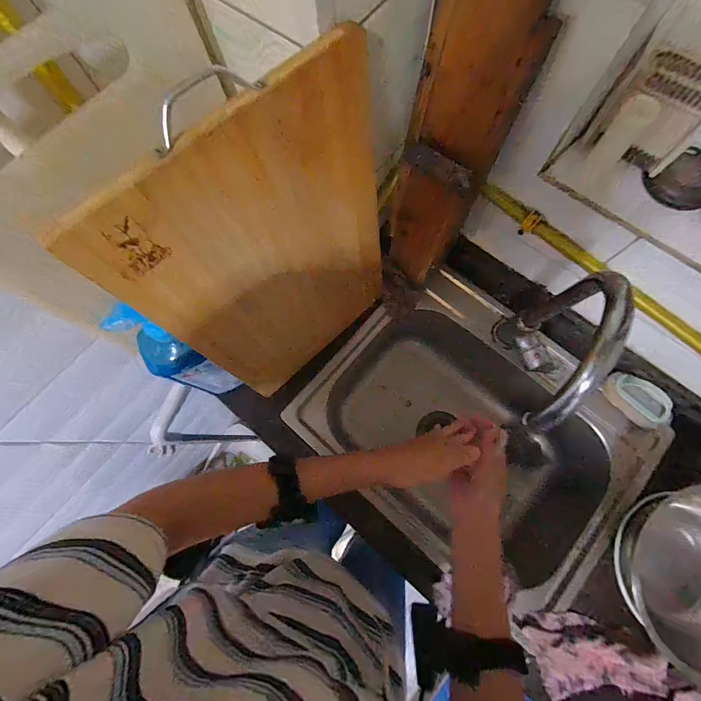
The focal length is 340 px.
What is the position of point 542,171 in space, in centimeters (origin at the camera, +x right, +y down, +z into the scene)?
(25.3, -23.5, 44.3)

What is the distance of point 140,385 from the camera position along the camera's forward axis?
2.242ft

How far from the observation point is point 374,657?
367 mm

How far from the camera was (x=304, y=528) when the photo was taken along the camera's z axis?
0.544m

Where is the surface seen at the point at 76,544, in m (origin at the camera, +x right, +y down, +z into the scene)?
(-0.178, 0.126, 0.219)

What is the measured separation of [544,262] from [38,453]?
37.13 inches

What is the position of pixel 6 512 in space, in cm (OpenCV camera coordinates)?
(-62.0, 29.2, 60.9)

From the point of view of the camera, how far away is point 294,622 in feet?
1.137

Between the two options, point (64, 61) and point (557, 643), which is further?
point (557, 643)

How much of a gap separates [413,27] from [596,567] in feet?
2.513

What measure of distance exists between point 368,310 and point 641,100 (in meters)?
0.439

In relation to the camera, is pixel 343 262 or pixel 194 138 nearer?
pixel 194 138

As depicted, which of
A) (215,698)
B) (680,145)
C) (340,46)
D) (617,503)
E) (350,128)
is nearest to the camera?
(215,698)

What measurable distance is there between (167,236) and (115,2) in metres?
0.208

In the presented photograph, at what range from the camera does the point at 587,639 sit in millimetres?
493

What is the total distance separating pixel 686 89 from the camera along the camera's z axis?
0.348m

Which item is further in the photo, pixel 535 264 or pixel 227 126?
pixel 535 264

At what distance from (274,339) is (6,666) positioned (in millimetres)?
382

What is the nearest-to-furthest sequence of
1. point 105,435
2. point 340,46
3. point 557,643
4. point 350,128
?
1. point 340,46
2. point 350,128
3. point 557,643
4. point 105,435

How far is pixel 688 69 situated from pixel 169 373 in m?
0.672

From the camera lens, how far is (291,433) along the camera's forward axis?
1.949 ft

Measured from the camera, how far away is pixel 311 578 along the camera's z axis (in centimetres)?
43.5

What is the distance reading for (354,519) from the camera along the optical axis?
21.97 inches
